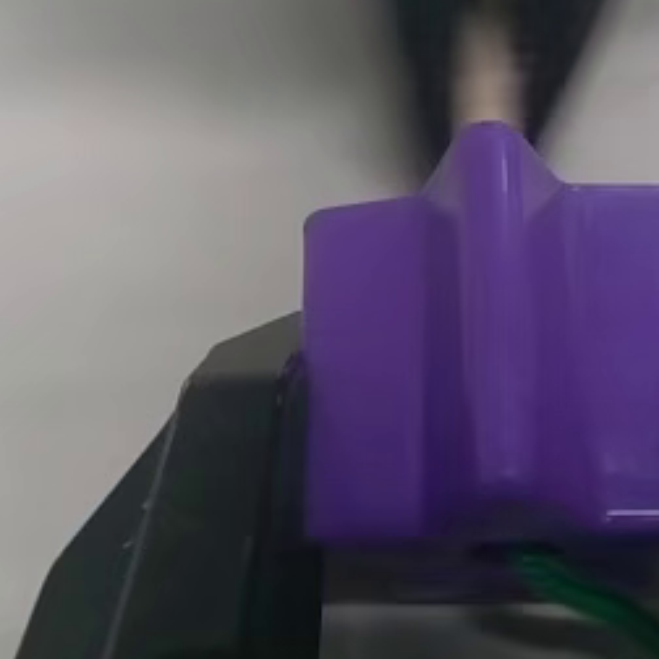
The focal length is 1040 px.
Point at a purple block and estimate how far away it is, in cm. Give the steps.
Position in the image: (503, 362)
Edges: (496, 120), (518, 541)
Span in the image = √((518 - 496)² + (541 - 120)²) = 422 px
True span ≈ 3.0 cm
Depth = focal length · true span / span in the image = 1040 · 3.0 / 422 = 7.4 cm
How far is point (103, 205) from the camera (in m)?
0.115
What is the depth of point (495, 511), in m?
0.068
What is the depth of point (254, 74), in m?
0.124
